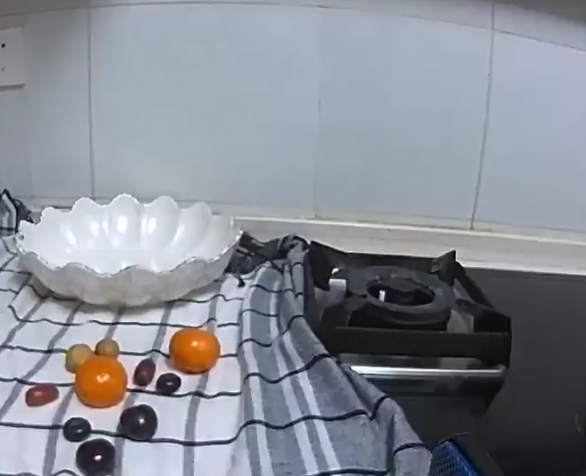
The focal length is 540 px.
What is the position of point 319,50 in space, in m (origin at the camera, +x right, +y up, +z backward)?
(0.043, 0.264, -0.731)

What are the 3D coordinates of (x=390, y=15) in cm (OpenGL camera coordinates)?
(14.6, 31.5, -71.5)

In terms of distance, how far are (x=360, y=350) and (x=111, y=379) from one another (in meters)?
0.219

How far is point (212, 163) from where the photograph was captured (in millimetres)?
780

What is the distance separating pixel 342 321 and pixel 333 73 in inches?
15.60

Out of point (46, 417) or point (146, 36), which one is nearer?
point (46, 417)

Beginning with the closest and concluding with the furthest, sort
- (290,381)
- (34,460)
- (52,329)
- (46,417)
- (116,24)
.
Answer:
(34,460), (46,417), (290,381), (52,329), (116,24)

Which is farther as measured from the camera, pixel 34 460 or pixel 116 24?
pixel 116 24

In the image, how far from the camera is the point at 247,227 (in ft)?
2.624

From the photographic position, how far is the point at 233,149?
2.541ft

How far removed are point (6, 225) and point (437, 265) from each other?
0.608 m

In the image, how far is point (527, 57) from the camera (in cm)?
73.8

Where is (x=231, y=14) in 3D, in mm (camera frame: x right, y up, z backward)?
(-78, 315, -709)

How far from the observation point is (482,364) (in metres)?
0.496

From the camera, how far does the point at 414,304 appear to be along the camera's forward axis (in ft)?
1.899

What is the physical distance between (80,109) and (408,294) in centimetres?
53.4

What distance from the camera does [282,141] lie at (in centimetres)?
77.3

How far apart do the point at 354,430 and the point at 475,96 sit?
0.557 metres

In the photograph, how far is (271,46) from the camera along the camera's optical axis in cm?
72.7

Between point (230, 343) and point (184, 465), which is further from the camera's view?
point (230, 343)

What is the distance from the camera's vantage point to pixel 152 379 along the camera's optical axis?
0.449 meters

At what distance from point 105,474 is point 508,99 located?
2.399 ft

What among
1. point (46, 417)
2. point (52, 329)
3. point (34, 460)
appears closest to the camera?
point (34, 460)
